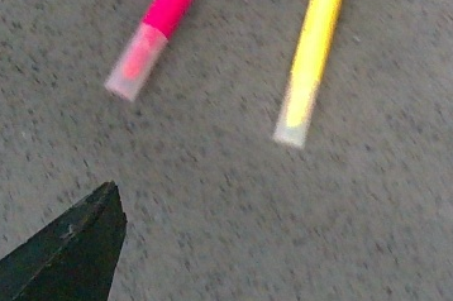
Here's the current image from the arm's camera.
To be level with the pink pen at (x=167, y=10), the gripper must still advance 6.5 in.
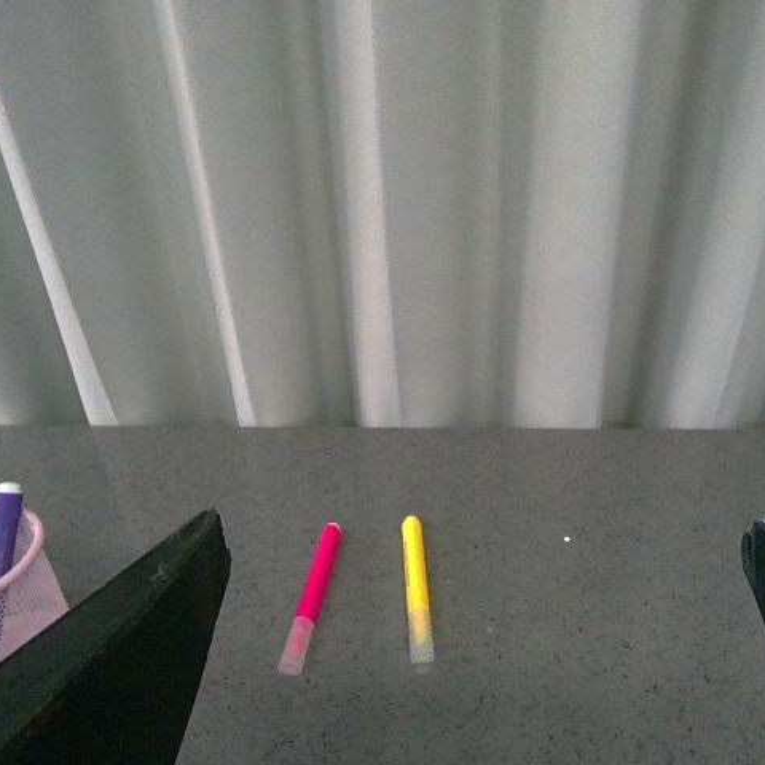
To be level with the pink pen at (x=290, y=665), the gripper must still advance 7.4 in.
